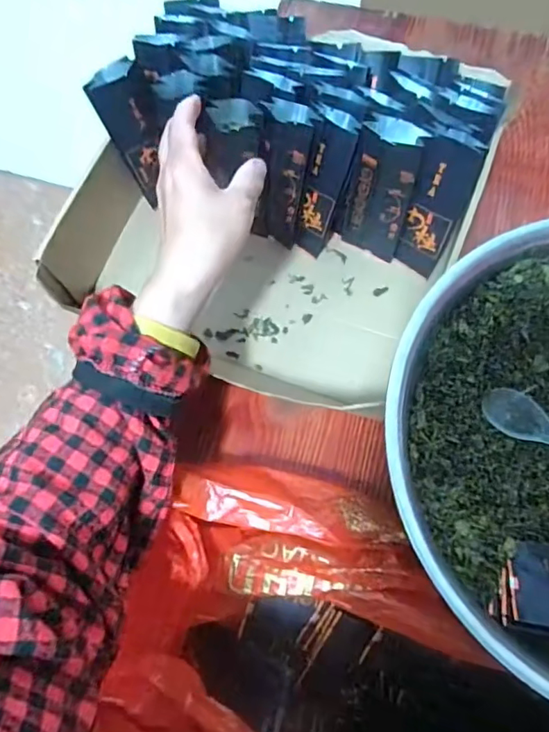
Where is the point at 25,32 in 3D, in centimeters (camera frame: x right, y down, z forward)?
(-68.3, -91.6, 146.0)

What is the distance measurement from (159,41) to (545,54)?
420 mm

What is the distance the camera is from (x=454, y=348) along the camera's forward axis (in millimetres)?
398

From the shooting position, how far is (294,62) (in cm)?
45.0

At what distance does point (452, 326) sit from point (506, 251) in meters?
0.067

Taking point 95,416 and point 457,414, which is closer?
point 95,416

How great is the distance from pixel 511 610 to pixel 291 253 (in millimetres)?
346

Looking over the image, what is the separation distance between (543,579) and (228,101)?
1.375 feet

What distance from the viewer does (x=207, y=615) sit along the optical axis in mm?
386

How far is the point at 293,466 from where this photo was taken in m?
0.442

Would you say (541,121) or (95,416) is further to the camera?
(541,121)

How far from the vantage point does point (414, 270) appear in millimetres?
494

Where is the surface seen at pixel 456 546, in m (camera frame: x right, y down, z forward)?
(0.118, 0.117, 0.336)

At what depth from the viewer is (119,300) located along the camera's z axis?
360 mm

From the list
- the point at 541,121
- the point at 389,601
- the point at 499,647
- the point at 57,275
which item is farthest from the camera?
the point at 541,121

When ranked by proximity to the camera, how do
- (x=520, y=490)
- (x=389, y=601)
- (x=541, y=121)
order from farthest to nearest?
(x=541, y=121), (x=520, y=490), (x=389, y=601)

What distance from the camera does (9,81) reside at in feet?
4.917

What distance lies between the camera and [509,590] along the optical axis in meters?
0.338

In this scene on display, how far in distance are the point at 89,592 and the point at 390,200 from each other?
0.363 meters

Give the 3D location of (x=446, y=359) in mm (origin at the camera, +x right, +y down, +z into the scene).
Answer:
(133, -5, 401)

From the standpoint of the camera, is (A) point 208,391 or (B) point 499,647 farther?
(A) point 208,391

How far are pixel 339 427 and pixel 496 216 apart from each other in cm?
26.4

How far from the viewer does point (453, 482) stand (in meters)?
0.377
